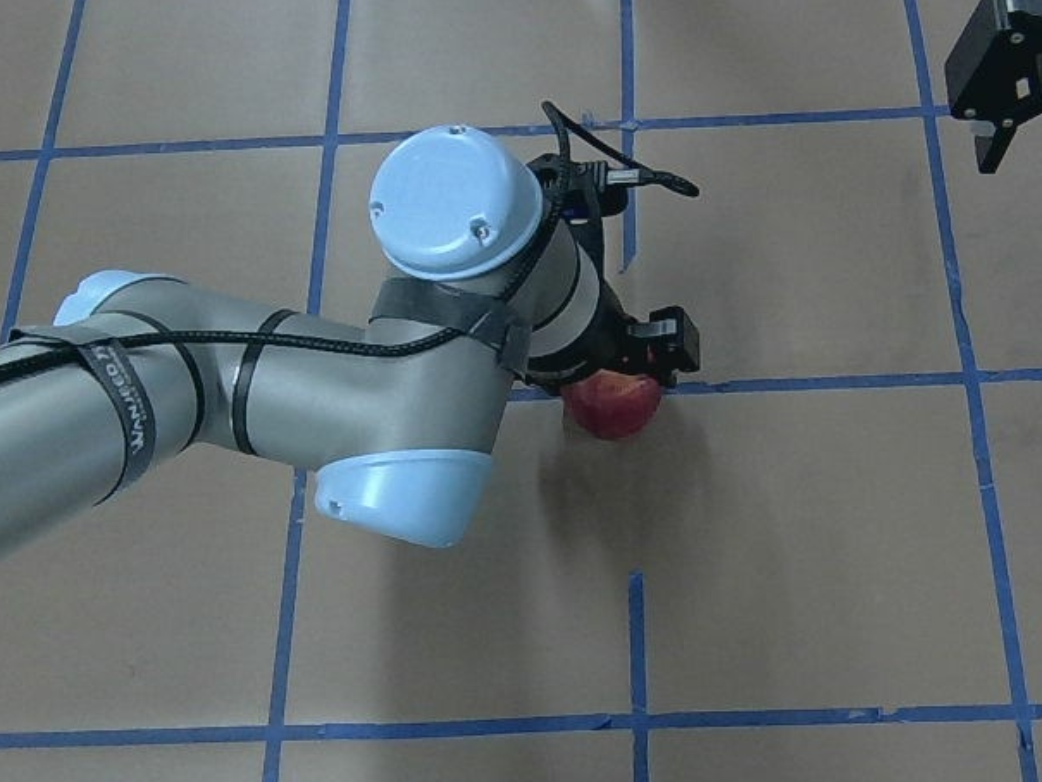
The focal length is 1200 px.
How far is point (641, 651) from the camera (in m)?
0.800
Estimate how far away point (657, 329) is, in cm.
74.7
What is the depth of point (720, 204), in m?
0.947
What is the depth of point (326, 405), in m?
0.559
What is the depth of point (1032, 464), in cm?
84.3
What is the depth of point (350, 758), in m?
0.783
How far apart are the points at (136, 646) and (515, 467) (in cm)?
28.7
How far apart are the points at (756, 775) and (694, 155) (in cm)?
47.9
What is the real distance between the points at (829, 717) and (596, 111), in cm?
51.4
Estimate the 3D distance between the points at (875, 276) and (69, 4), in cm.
74.8
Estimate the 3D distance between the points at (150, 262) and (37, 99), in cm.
21.4
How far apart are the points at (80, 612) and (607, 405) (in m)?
0.393
